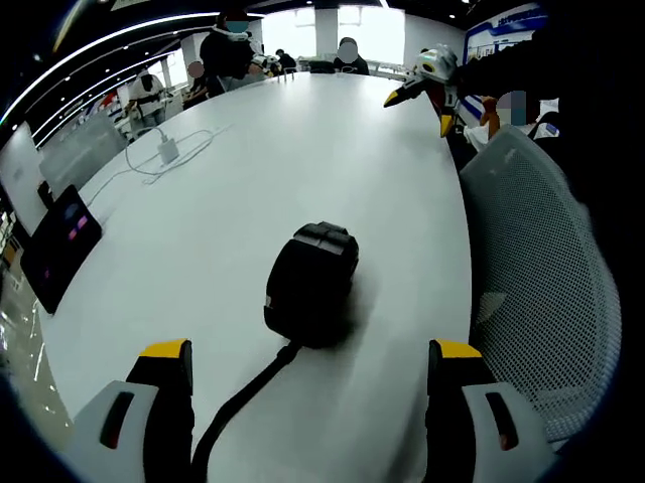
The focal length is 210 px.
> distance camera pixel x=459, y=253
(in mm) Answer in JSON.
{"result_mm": 237}
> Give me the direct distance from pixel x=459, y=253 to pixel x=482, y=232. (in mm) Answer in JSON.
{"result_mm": 72}
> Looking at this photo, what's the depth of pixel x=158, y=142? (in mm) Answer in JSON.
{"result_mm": 533}
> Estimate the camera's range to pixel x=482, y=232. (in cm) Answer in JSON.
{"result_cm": 25.3}
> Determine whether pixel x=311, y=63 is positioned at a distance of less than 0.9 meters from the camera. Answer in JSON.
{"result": false}
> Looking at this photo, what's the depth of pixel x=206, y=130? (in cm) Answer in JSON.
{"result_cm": 52.5}
